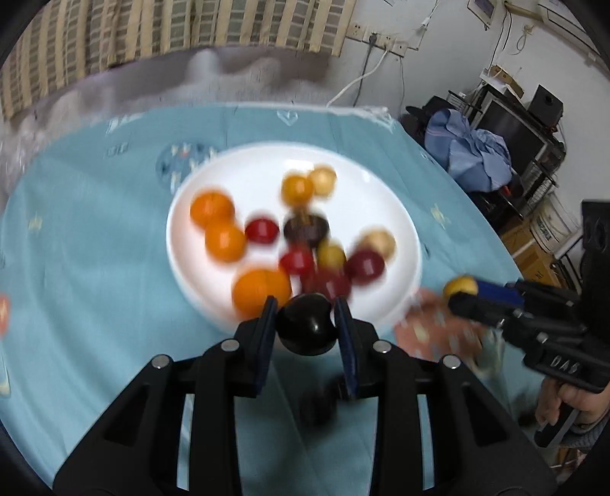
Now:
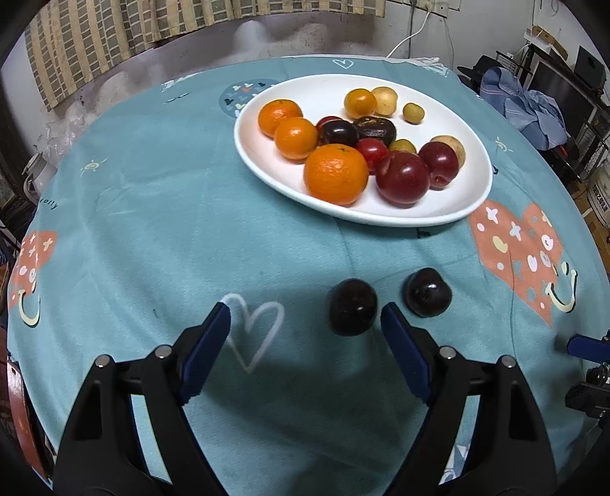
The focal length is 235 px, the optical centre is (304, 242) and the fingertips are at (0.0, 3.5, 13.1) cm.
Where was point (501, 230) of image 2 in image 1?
[424, 318]
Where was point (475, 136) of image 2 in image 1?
[408, 218]
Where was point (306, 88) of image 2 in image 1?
[242, 165]
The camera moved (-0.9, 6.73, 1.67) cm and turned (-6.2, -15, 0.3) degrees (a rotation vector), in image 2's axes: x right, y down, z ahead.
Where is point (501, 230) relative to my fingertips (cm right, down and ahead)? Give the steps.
In image 1: (424, 318)
Lens distortion: too large to triangulate
Estimated depth ≈ 16.2 cm
Right of the camera ≈ 18.4 cm
Down from the camera ≈ -1.1 cm
Offset = (right, down, depth) − fingertips = (18.4, -1.1, 16.2) − (0.0, 3.5, 13.1) = (18.4, -4.6, 3.1) cm
Between the fingers? no
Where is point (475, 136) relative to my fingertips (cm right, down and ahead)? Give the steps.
In image 1: (408, 218)
Lens distortion: too large to triangulate
Estimated depth ≈ 18.8 cm
Right of the camera ≈ 18.8 cm
Down from the camera ≈ -11.8 cm
Offset = (right, down, depth) − fingertips = (18.8, -11.8, 18.8) − (0.0, 3.5, 13.1) = (18.8, -15.3, 5.7) cm
Between the fingers? no
